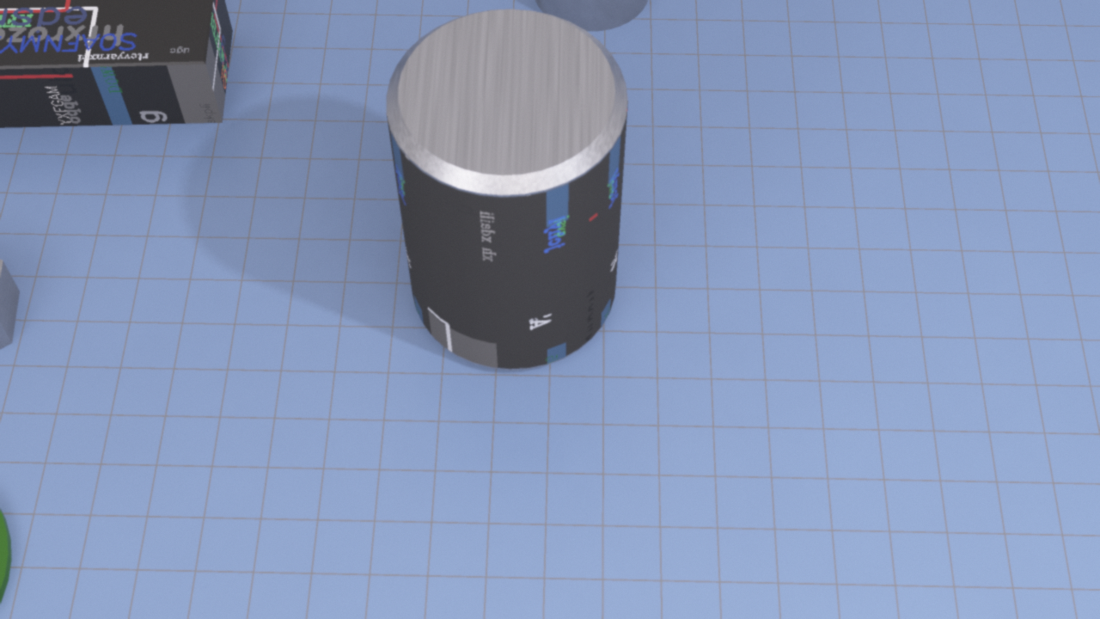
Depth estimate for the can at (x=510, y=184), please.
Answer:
43.9 cm
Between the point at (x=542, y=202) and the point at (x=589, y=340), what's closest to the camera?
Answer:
the point at (x=542, y=202)
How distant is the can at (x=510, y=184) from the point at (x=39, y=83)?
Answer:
22.7 cm
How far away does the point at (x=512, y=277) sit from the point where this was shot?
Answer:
47.6 cm
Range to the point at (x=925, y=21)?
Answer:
61.9 cm
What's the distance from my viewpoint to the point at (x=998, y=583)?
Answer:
48.7 cm
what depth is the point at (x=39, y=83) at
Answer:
56.7 cm
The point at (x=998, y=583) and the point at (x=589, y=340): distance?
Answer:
15.9 cm
